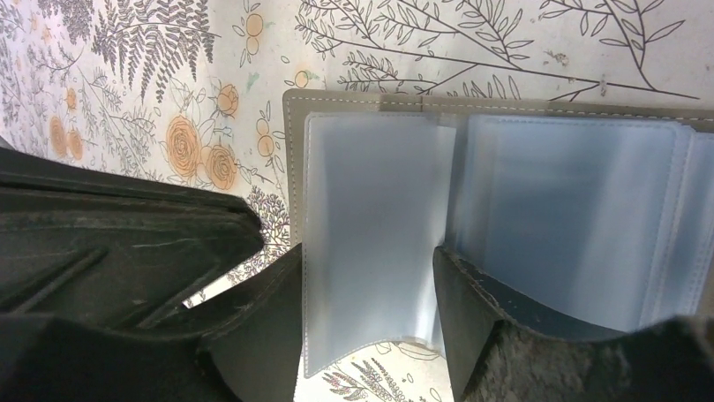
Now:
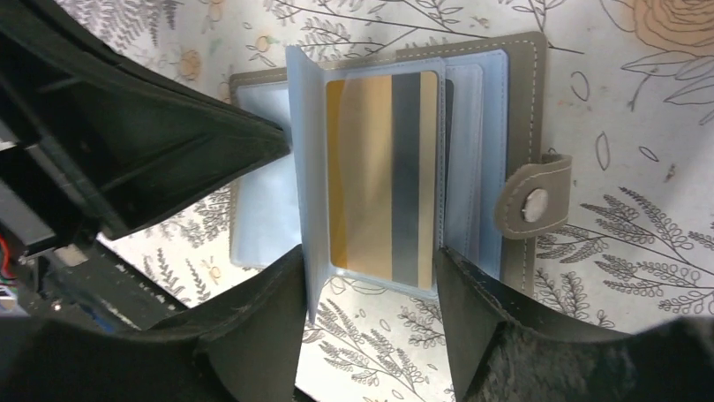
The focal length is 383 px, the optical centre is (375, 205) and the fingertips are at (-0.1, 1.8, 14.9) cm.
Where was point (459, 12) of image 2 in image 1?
[529, 46]
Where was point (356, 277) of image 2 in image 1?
[408, 340]
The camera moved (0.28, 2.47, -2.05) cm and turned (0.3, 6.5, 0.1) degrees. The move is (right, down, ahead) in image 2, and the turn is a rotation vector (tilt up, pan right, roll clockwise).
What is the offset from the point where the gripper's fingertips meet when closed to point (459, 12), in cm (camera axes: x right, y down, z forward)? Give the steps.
Same point in image 1: (529, 46)
Lens distortion: small
With the camera's turn undone = (529, 46) rotated by (-0.3, -6.5, -0.1) degrees = (480, 54)
Parallax in y = 54 - 12 = 42 px
Pixels from centre = 54 - 205 = -151 px
Depth = (focal length · move down - pixels from centre · move ahead) / parallax = (383 · 2.47 - (-151) · (-2.05)) / 42 = (946.01 - 309.55) / 42 = 636.46 / 42 = 15.2 cm
Right of the camera = (x - centre x) · depth / focal length = (459 - 375) · 15.2 / 383 = 3.3 cm
Down from the camera = (y - centre y) · depth / focal length = (12 - 205) · 15.2 / 383 = -7.7 cm
From the fingertips = (right, down, depth) - fingertips = (3.3, -7.7, 15.2) - (-0.1, 1.8, 14.9) = (3.4, -9.5, 0.3) cm
If I closed now, would that point be between the fingertips? no
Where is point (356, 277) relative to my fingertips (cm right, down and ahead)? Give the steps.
Same point in image 1: (408, 340)
Lens distortion: small
With the camera's turn undone = (408, 340) rotated by (-0.3, -6.5, -0.1) degrees = (365, 342)
Parallax in y = 342 - 277 = 65 px
Pixels from centre = 342 - 205 = 137 px
Depth = (focal length · move down - pixels from centre · move ahead) / parallax = (383 · 2.47 - 137 · (-2.05)) / 65 = (946.01 - (-280.85)) / 65 = 1226.86 / 65 = 18.9 cm
Right of the camera = (x - centre x) · depth / focal length = (356 - 375) · 18.9 / 383 = -0.9 cm
Down from the camera = (y - centre y) · depth / focal length = (277 - 205) · 18.9 / 383 = 3.6 cm
From the fingertips = (right, down, depth) - fingertips = (-0.9, 3.6, 18.9) - (-0.1, 1.8, 14.9) = (-0.8, 1.8, 4.0) cm
If I closed now, would that point be between the fingertips? no
